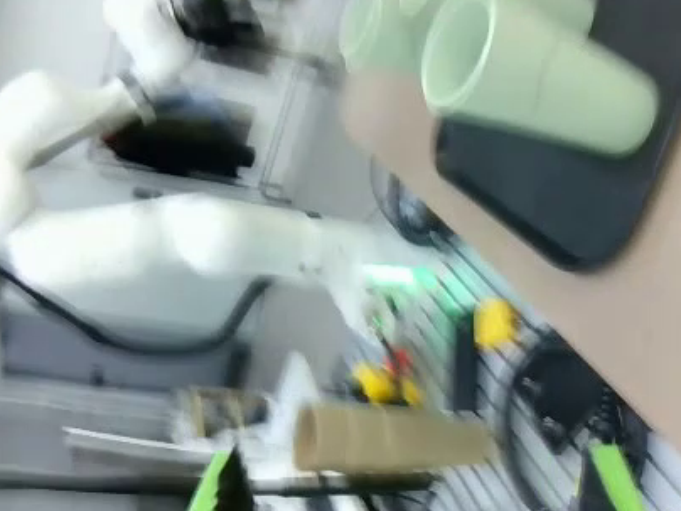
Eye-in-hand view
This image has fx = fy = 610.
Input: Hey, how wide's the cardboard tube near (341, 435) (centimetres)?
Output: 7.9 centimetres.
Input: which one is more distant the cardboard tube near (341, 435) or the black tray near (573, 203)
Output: The cardboard tube.
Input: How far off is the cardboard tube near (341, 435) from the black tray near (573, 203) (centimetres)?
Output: 36.5 centimetres.
